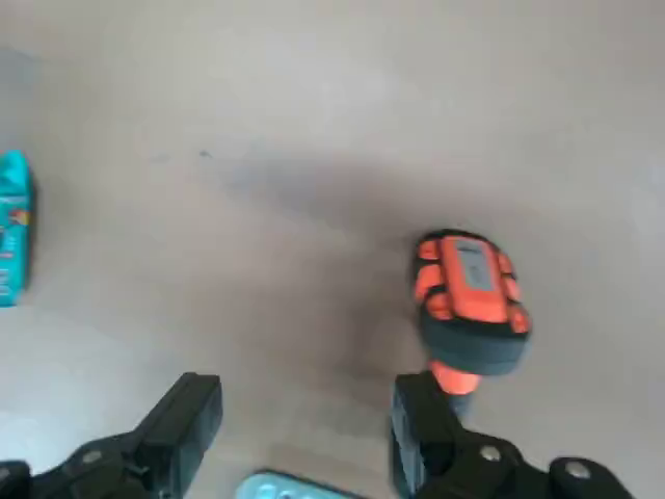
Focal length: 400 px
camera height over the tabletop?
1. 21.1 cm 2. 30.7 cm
2.
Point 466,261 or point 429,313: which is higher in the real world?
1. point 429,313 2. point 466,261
1.
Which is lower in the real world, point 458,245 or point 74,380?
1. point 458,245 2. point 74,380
2.
